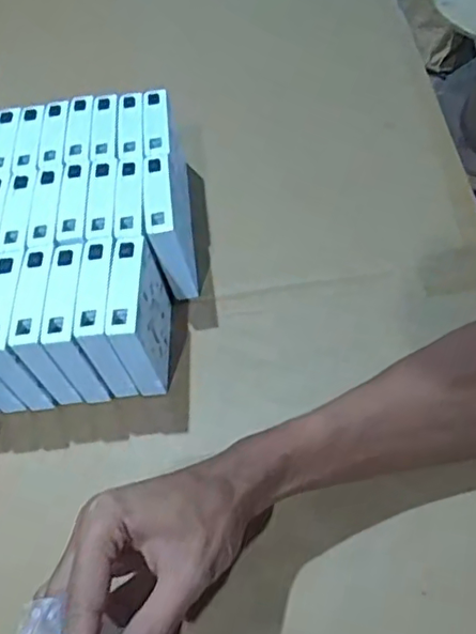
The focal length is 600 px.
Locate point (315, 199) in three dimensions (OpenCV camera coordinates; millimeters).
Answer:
(97, -148, 743)

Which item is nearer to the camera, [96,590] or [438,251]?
[96,590]

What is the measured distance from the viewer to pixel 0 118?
1.784ft

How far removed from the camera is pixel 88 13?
91.5 centimetres

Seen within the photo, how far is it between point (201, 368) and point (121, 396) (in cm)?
6.3

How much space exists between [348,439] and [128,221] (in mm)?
231

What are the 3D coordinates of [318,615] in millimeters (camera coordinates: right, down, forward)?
(48, 176, 352)

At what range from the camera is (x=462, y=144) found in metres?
1.131

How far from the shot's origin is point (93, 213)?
467mm

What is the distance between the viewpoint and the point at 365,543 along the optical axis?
0.372 meters

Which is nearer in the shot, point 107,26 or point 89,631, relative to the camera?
point 89,631

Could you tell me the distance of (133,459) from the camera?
0.437m

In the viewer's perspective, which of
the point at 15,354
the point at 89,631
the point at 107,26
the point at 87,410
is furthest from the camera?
the point at 107,26

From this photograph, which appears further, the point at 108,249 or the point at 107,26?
the point at 107,26

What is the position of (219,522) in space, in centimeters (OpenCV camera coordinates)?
(-0.9, 10.8, 31.7)

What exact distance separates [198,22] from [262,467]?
0.795m

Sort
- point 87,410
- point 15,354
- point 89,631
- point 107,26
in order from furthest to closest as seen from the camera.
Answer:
point 107,26
point 87,410
point 15,354
point 89,631

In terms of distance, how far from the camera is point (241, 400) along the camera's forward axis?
17.95 inches

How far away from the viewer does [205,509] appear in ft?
1.045

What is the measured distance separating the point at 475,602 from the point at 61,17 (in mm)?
933

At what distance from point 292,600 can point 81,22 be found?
87.6cm

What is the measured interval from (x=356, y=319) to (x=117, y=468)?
0.216 meters

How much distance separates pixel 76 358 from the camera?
1.376 feet
